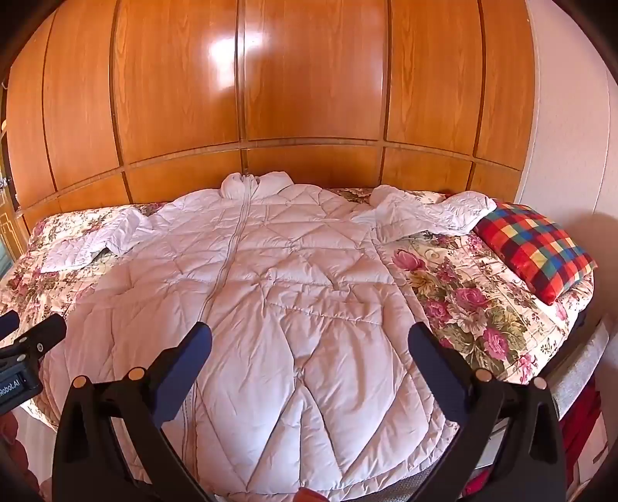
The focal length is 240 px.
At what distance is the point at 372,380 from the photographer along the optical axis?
0.178 meters

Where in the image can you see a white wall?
[571, 135]

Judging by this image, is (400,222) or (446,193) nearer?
(400,222)

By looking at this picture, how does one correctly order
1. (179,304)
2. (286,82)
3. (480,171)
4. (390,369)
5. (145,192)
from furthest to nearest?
(480,171), (145,192), (286,82), (179,304), (390,369)

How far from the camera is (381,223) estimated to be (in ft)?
1.367

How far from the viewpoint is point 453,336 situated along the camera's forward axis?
24.9 cm

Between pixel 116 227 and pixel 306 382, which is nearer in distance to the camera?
pixel 306 382

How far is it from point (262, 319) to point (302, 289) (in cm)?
7.0

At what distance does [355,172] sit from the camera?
0.645 metres

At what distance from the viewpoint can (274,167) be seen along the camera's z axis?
1.989 feet

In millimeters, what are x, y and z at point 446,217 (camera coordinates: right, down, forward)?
(331, -96, 492)

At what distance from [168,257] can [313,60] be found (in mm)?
558

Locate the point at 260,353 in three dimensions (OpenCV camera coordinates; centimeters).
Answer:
(-4.1, 8.2, 19.1)

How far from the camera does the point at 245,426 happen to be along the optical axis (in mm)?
144

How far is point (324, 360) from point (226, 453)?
0.116m

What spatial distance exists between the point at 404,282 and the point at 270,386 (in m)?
0.206

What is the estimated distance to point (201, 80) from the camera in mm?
430

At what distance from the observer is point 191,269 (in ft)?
0.971
